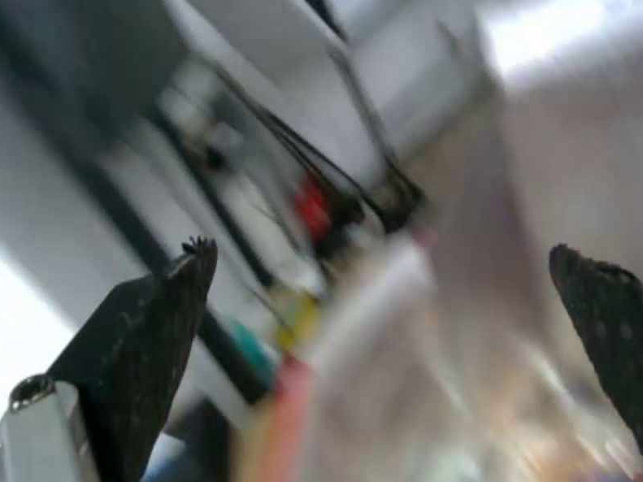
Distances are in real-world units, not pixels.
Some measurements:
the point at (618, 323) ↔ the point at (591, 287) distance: 10mm
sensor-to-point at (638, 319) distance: 83mm
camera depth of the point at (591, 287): 98mm
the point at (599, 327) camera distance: 96mm
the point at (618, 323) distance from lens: 90mm
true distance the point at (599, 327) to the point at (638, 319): 13mm
